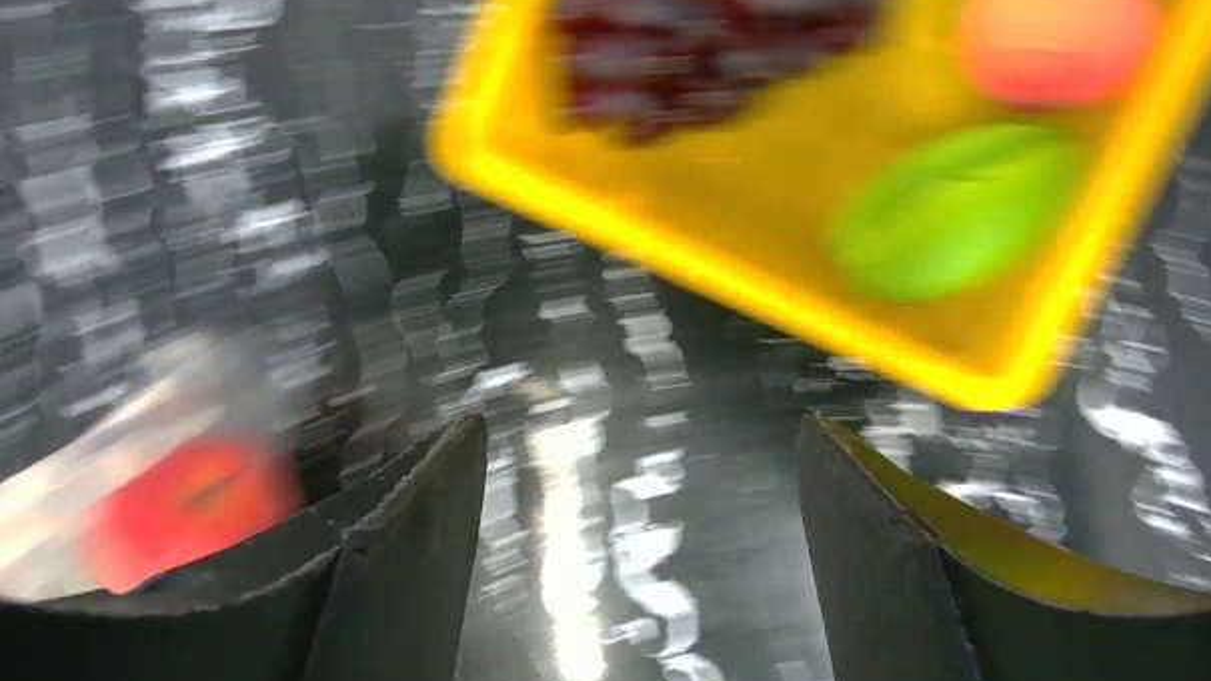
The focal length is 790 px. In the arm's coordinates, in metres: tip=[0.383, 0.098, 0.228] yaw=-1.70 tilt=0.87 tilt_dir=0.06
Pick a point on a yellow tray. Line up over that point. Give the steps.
Yellow tray: at (727, 213)
Where the gripper would land: (749, 366)
Error right in the image ≈ -0.009 m
Error up in the image ≈ 0.069 m
Image right, in the arm's axes = (cos(yaw), sin(yaw)) = (cos(-1.70), sin(-1.70)) = (-0.129, -0.992)
Image up, in the arm's axes = (-sin(yaw), cos(yaw)) = (0.992, -0.129)
Move = error right · image right + error up · image up = -0.009 · (-0.129, -0.992) + 0.069 · (0.992, -0.129) = (0.070, 0.000) m
Target = tip + move = (0.383, 0.098) + (0.070, 0.000) = (0.453, 0.098) m
Length of the move = √(0.070² + 0.000²) = 0.070 m
Lined up already (within 0.02 m)? 0.070 ≥ 0.02, so no
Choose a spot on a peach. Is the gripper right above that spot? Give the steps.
Peach: at (1055, 29)
Where the gripper would land: (749, 366)
Error right in the image ≈ 0.114 m
Error up in the image ≈ 0.123 m
Image right, in the arm's axes = (cos(yaw), sin(yaw)) = (cos(-1.70), sin(-1.70)) = (-0.129, -0.992)
Image up, in the arm's axes = (-sin(yaw), cos(yaw)) = (0.992, -0.129)
Move = error right · image right + error up · image up = 0.114 · (-0.129, -0.992) + 0.123 · (0.992, -0.129) = (0.107, -0.129) m
Target = tip + move = (0.383, 0.098) + (0.107, -0.129) = (0.490, -0.031) m
Length of the move = √(0.107² + (-0.129)²) = 0.168 m
Lined up (within 0.02 m)? 0.168 ≥ 0.02, so no
